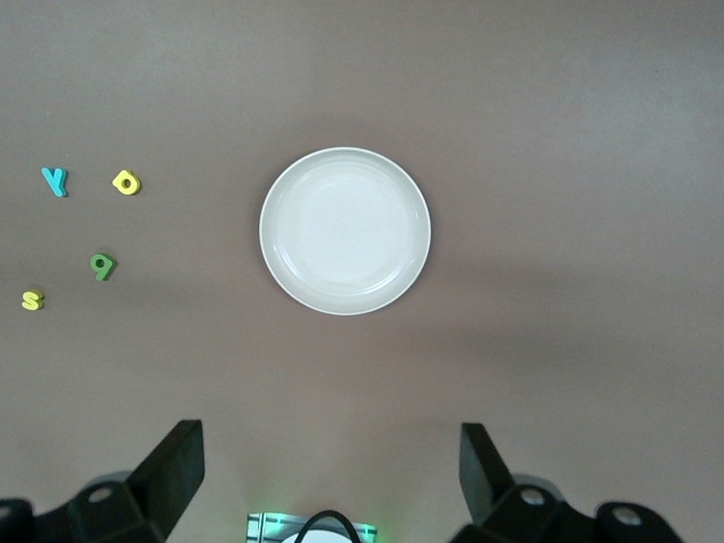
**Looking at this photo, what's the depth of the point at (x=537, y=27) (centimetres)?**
46.7 centimeters

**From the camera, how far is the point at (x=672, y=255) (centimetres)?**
54.0 centimeters

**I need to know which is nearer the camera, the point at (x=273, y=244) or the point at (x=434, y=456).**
The point at (x=273, y=244)

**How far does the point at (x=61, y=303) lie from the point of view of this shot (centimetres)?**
55.7 centimeters

